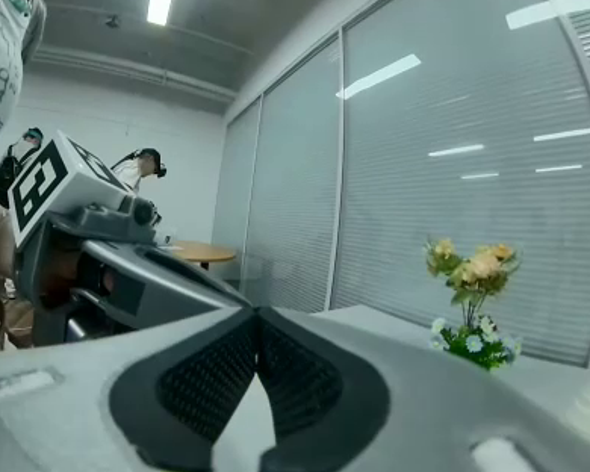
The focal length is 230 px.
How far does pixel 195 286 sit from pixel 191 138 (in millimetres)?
3401

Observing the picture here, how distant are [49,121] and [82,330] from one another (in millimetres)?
3967

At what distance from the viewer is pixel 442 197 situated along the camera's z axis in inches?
31.83

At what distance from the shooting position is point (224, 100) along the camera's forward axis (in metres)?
2.840

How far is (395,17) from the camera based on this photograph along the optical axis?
34.09 inches

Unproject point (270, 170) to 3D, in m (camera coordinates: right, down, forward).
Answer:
(-0.206, -0.558, 1.883)

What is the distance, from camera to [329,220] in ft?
4.291

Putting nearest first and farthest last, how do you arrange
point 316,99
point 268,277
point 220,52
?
point 316,99 → point 268,277 → point 220,52

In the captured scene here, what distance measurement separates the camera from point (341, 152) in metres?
1.223

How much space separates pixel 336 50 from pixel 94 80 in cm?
342.9

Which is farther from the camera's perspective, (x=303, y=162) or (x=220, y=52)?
(x=220, y=52)

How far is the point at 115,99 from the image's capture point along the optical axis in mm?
2271

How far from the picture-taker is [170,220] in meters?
2.782

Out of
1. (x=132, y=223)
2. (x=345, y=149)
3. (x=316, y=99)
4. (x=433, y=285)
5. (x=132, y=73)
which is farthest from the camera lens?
(x=132, y=73)

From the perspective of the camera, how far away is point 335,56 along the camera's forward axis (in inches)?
49.27

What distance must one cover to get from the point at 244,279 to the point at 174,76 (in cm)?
265.1

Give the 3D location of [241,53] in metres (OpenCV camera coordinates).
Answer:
(-0.708, -2.611, 2.589)

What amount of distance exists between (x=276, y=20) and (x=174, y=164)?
229.4 cm

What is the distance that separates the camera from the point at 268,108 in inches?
77.90

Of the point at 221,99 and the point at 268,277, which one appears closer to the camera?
the point at 268,277

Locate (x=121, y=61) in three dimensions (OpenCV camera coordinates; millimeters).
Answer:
(-2113, -2119, 1815)

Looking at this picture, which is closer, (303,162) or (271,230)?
(303,162)

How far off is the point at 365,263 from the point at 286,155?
1038mm
